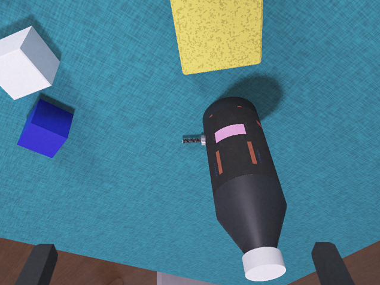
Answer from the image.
Which is at a greater distance from the camera, the cube @ (25, 63) or the bolt @ (195, 140)?
the bolt

What is the depth value of the spot at (289, 104)? Give it in centimeters.
35.4 cm

which is deeper the bottle @ (245, 185) or the spot at (169, 168)
the spot at (169, 168)

For the log: distance between the bolt @ (195, 140) and the bottle @ (245, 185)? Give it in centimeters.
12.1 cm

Which is the far one, the sponge @ (218, 33) or the block @ (46, 128)?
the block

Please compute the straight-line distance between the sponge @ (218, 33) and the cube @ (25, 63). Give it in centimeters.
15.1 cm

Is it the spot at (146, 259) or the spot at (25, 102) that's farther from the camera?
the spot at (146, 259)

